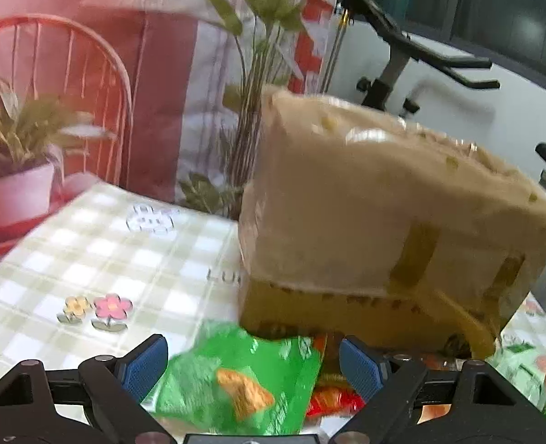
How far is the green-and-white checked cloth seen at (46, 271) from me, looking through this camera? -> Approx. 13 in.
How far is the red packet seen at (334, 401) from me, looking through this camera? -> Approx. 10 in.
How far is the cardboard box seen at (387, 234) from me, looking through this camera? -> Approx. 9 in.
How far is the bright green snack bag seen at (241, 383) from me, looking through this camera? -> Approx. 8 in.
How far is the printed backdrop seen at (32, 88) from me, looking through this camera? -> Approx. 15 in.
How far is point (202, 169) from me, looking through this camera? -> Approx. 29 in.
